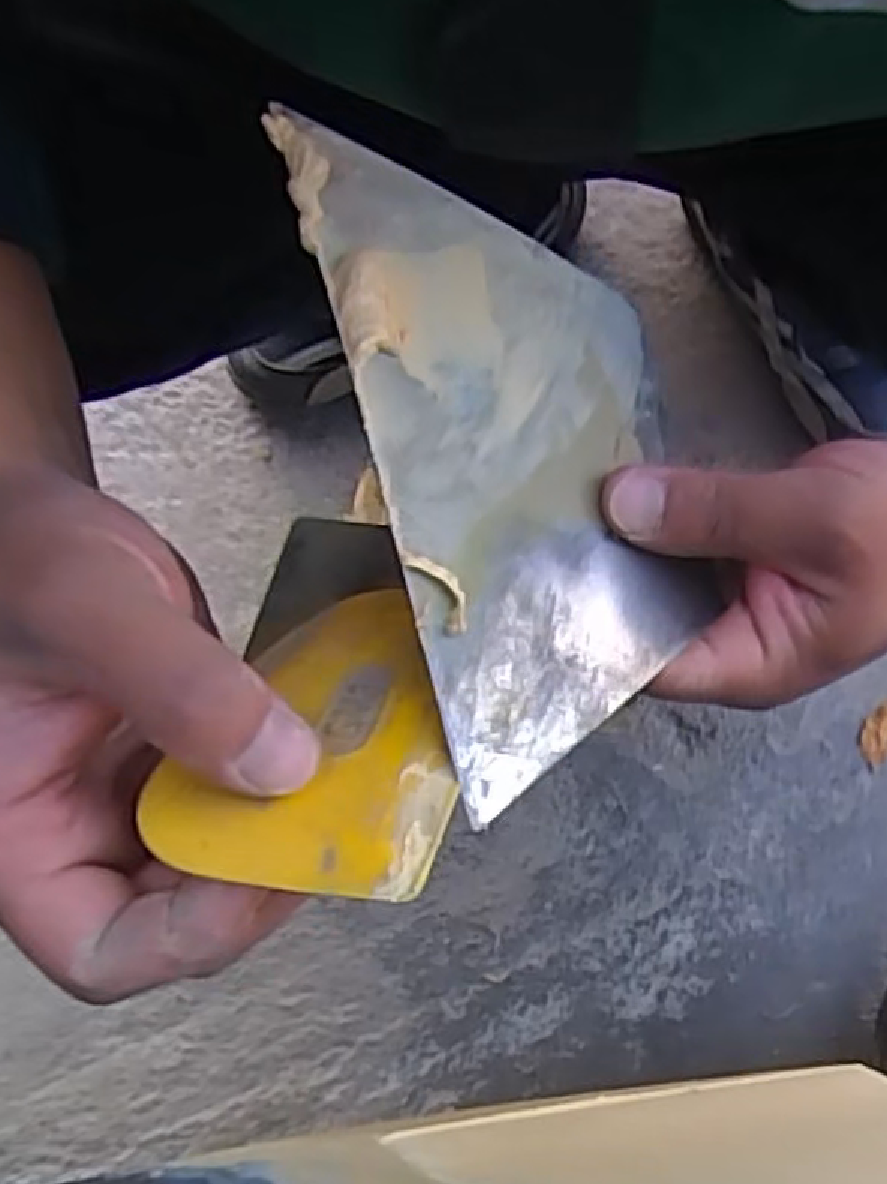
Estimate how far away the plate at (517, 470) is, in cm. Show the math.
Edge pixels: (278, 108), (490, 827)
Real size ≈ 20.0 cm
Size in the image = √((490 - 278)² + (827 - 108)²) = 750 px
Focal length ≈ 1020 px
Distance = focal length × real size / size in the image = 1020 × 20.0 / 750 = 27.2 cm
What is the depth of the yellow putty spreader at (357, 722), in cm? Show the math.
Edge pixels: (140, 790), (459, 788)
Real size ≈ 7.5 cm
Size in the image = √((459 - 140)² + (790 - 788)²) = 319 px
Distance = focal length × real size / size in the image = 1020 × 7.5 / 319 = 24.0 cm
